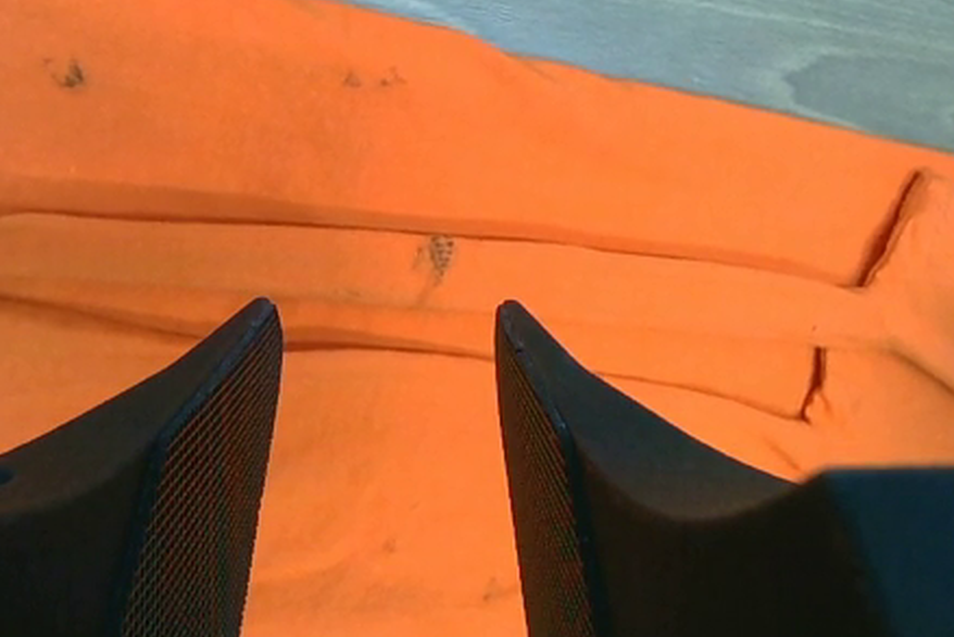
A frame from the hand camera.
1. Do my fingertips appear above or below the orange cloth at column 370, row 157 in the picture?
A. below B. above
A
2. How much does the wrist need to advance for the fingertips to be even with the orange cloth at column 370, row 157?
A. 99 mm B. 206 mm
A
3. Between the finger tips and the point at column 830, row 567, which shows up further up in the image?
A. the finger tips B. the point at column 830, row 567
A
